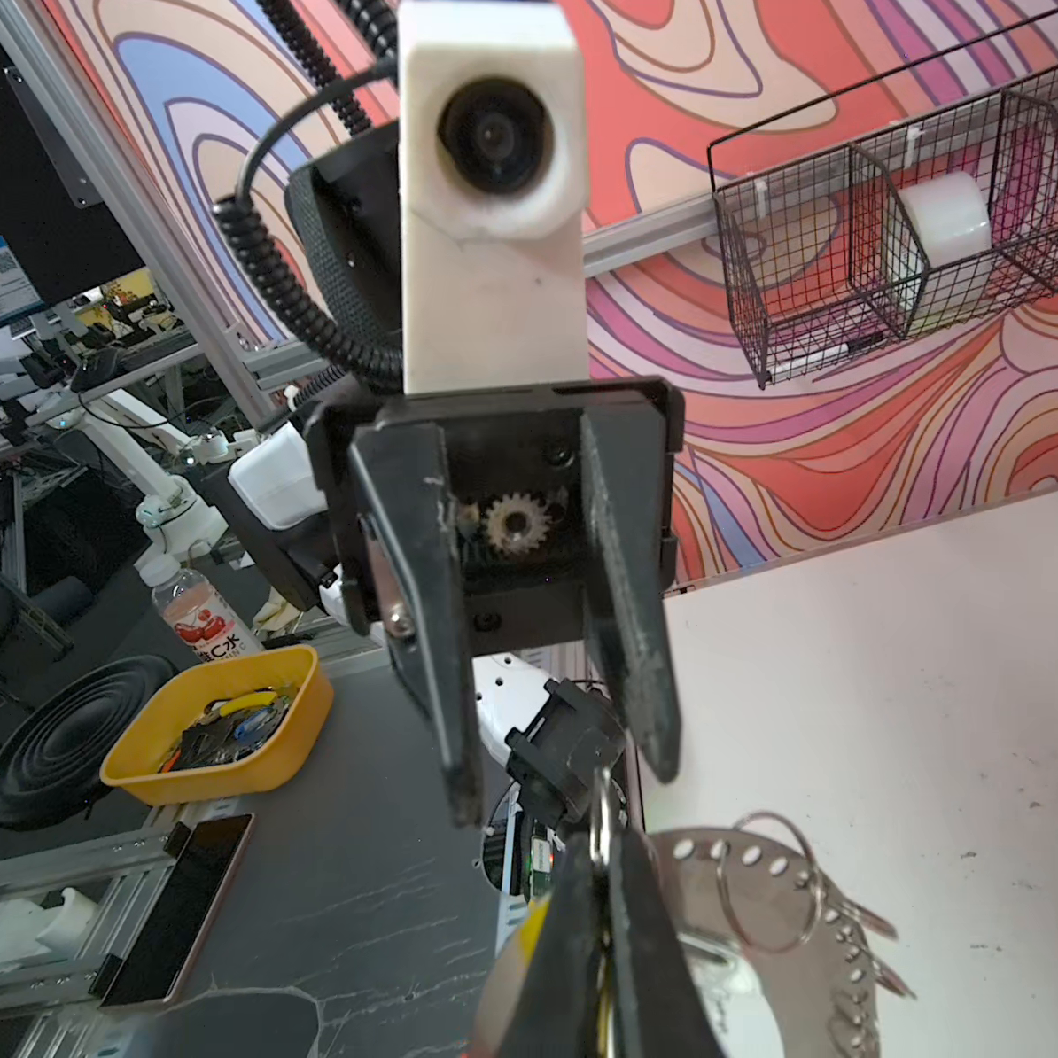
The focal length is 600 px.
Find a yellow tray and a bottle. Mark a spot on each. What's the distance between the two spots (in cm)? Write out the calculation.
Yellow tray: at (207, 683), depth ~ 77.9 cm
Bottle: at (190, 602), depth ~ 77.1 cm
Gap in the image plane ~ 10.2 cm
Depth gap = 77.9 - 77.1 = 0.8 cm
Straight-line distance = sqrt(gap in the image plane**2 + depth gap**2) = sqrt(10.2**2 + 0.8**2) = 10.2 cm
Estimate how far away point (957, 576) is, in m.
0.62
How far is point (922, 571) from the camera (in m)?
0.64
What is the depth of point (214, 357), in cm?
59.8
